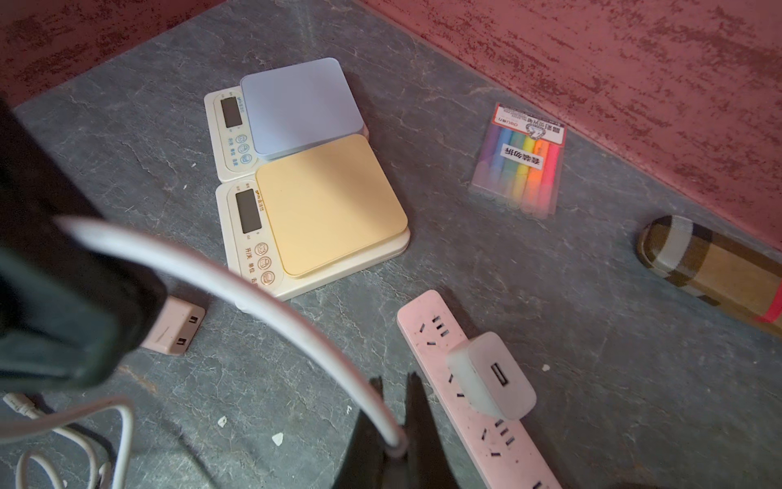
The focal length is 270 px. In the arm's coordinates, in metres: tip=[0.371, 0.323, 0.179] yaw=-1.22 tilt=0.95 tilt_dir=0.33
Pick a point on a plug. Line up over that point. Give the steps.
Plug: at (498, 389)
Where the gripper would land: (380, 394)
Error right in the picture ~ 0.070 m
Error up in the picture ~ 0.003 m
Picture right, in the arm's axes = (cos(yaw), sin(yaw)) = (cos(-1.22), sin(-1.22)) = (0.344, -0.939)
Picture up, in the arm's axes = (-sin(yaw), cos(yaw)) = (0.939, 0.344)
Move = error right * picture right + error up * picture up = 0.070 * (0.344, -0.939) + 0.003 * (0.939, 0.344) = (0.027, -0.065) m
Target = tip + move = (0.371, 0.323) + (0.027, -0.065) = (0.398, 0.258) m
Distance to move = sqrt(0.027**2 + (-0.065)**2) = 0.070 m
Lined up to begin with (within 0.02 m)? 0.070 >= 0.02, so no
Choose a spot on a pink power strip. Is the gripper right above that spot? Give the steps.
Pink power strip: at (503, 452)
Where the gripper would land: (380, 394)
Error right in the picture ~ 0.092 m
Error up in the picture ~ -0.035 m
Picture right, in the arm's axes = (cos(yaw), sin(yaw)) = (cos(-1.22), sin(-1.22)) = (0.344, -0.939)
Picture up, in the arm's axes = (-sin(yaw), cos(yaw)) = (0.939, 0.344)
Move = error right * picture right + error up * picture up = 0.092 * (0.344, -0.939) + (-0.035) * (0.939, 0.344) = (-0.001, -0.098) m
Target = tip + move = (0.371, 0.323) + (-0.001, -0.098) = (0.370, 0.225) m
Distance to move = sqrt((-0.001)**2 + (-0.098)**2) = 0.098 m
Lined up (within 0.02 m)? 0.098 >= 0.02, so no
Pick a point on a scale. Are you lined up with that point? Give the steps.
Scale: at (313, 219)
Where the gripper would land: (380, 394)
Error right in the picture ~ -0.069 m
Error up in the picture ~ 0.138 m
Picture right, in the arm's axes = (cos(yaw), sin(yaw)) = (cos(-1.22), sin(-1.22)) = (0.344, -0.939)
Picture up, in the arm's axes = (-sin(yaw), cos(yaw)) = (0.939, 0.344)
Move = error right * picture right + error up * picture up = -0.069 * (0.344, -0.939) + 0.138 * (0.939, 0.344) = (0.106, 0.112) m
Target = tip + move = (0.371, 0.323) + (0.106, 0.112) = (0.477, 0.435) m
Distance to move = sqrt(0.106**2 + 0.112**2) = 0.154 m
Lined up (within 0.02 m)? 0.154 >= 0.02, so no
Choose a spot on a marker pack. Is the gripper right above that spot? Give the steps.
Marker pack: at (519, 160)
Where the gripper would land: (380, 394)
Error right in the picture ~ 0.161 m
Error up in the picture ~ 0.234 m
Picture right, in the arm's axes = (cos(yaw), sin(yaw)) = (cos(-1.22), sin(-1.22)) = (0.344, -0.939)
Picture up, in the arm's axes = (-sin(yaw), cos(yaw)) = (0.939, 0.344)
Move = error right * picture right + error up * picture up = 0.161 * (0.344, -0.939) + 0.234 * (0.939, 0.344) = (0.275, -0.071) m
Target = tip + move = (0.371, 0.323) + (0.275, -0.071) = (0.646, 0.252) m
Distance to move = sqrt(0.275**2 + (-0.071)**2) = 0.284 m
Lined up (within 0.02 m)? 0.284 >= 0.02, so no
